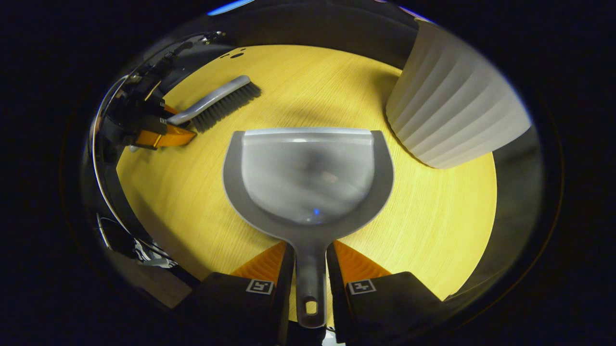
is pixel (329, 253) closer than 20 cm to the camera

yes

From where this photo was taken, how far away is pixel (204, 198)? Round it.

18 cm

Checking: how far is pixel (343, 109) from my camera right now? Round it.

22 cm

I'm checking: pixel (199, 175) further than 30 cm from the camera?

no

Which is farther out, pixel (331, 120) or pixel (226, 164)?

pixel (331, 120)

